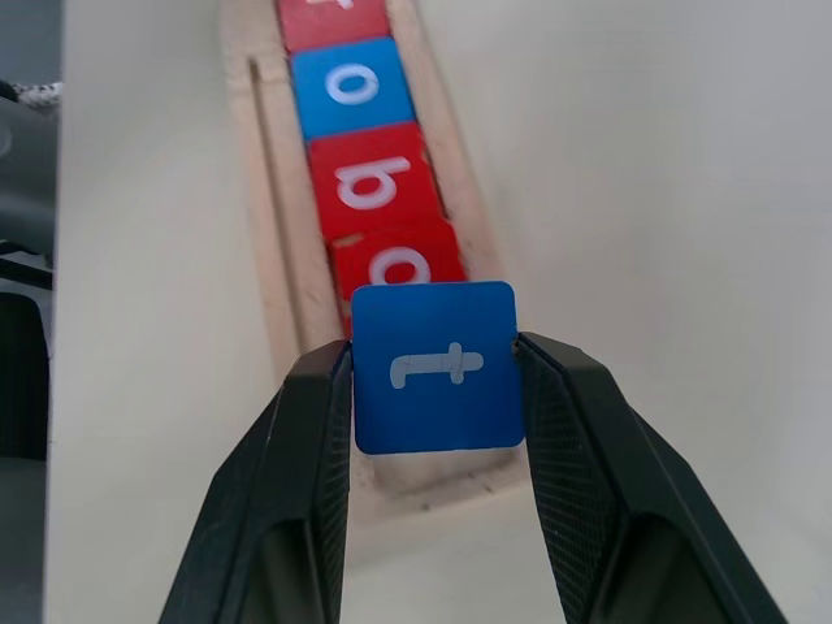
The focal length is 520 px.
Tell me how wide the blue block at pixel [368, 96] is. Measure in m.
0.031

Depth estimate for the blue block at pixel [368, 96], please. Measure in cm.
14.5

